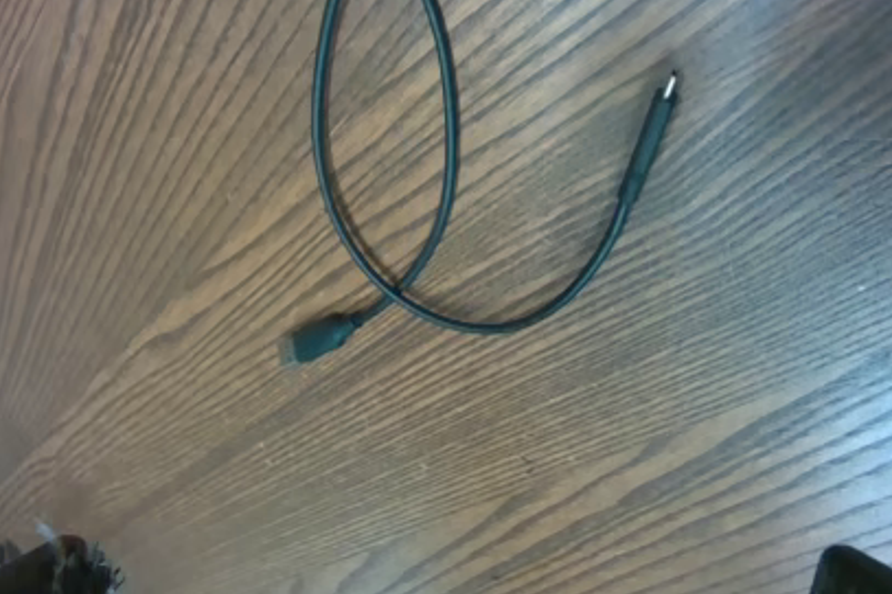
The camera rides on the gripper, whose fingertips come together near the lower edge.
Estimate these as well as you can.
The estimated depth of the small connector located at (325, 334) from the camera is 12.3 inches.
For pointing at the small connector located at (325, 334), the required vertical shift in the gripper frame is down.
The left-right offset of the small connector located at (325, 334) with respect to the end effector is 2.5 inches to the left.
